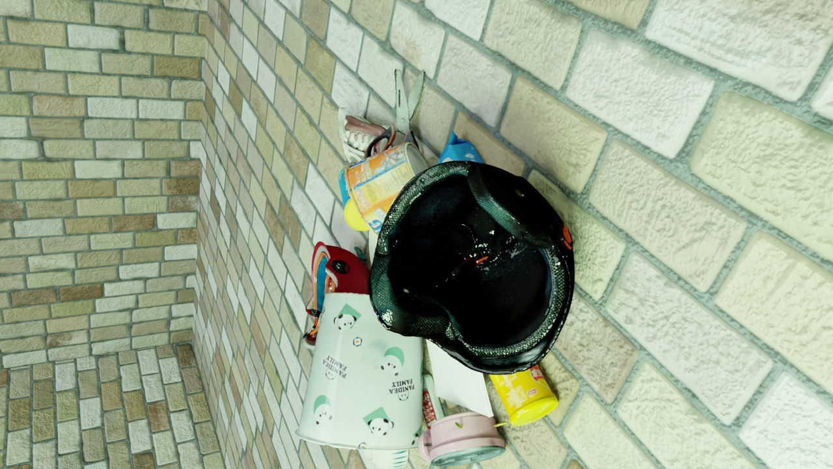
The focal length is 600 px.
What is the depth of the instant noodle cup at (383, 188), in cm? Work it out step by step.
Endpoints: (351, 201), (427, 164)
True span ≈ 14.3 cm
Apparent span = √((427 − 351)² + (201 − 164)²) = 85 px
Distance = focal length × true span / apparent span = 600 × 14.3 / 85 = 100.9 cm
